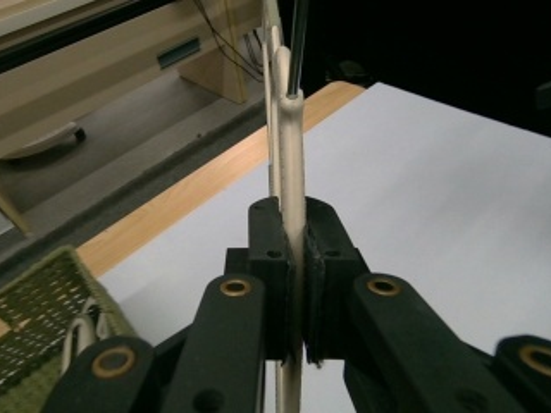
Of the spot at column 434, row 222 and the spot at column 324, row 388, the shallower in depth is the spot at column 324, row 388.
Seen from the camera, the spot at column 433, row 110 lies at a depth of 662mm.
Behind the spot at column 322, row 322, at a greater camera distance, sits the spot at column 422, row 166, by 490mm.
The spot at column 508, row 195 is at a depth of 514mm.
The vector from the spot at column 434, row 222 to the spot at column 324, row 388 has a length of 256mm.
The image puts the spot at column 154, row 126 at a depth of 1834mm.
